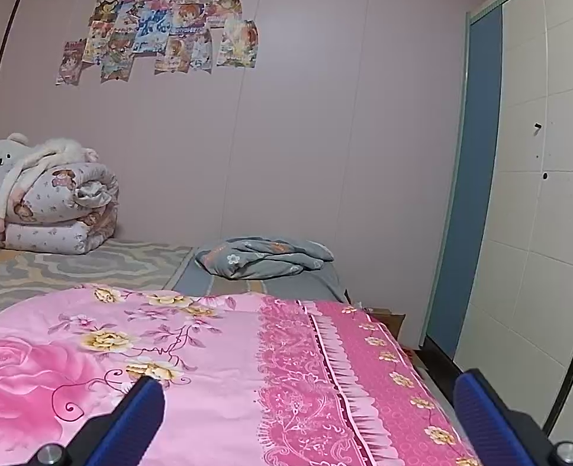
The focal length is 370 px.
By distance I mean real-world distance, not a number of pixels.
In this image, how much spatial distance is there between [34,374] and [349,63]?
74.45 inches

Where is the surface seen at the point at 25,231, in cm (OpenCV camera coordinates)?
(-114.7, -4.2, 129.8)

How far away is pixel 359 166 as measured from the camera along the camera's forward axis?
1853 mm

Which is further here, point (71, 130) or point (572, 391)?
point (71, 130)

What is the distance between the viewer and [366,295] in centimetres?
193.2

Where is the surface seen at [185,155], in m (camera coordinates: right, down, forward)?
(-0.528, -0.413, 1.835)

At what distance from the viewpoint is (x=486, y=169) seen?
1.523m

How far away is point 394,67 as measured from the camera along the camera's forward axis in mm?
1781

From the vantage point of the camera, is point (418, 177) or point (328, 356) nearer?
point (328, 356)

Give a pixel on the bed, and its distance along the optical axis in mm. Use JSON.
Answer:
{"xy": [244, 405], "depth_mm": 474}

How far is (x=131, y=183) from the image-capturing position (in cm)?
184.6

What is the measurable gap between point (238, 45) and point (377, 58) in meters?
0.740

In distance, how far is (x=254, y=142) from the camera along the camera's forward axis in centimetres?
183.2

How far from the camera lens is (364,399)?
1.706 ft

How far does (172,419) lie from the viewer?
1.386ft

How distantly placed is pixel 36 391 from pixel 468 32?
2.417m

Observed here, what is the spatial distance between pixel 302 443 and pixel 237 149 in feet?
5.290

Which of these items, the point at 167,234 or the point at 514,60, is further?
the point at 167,234
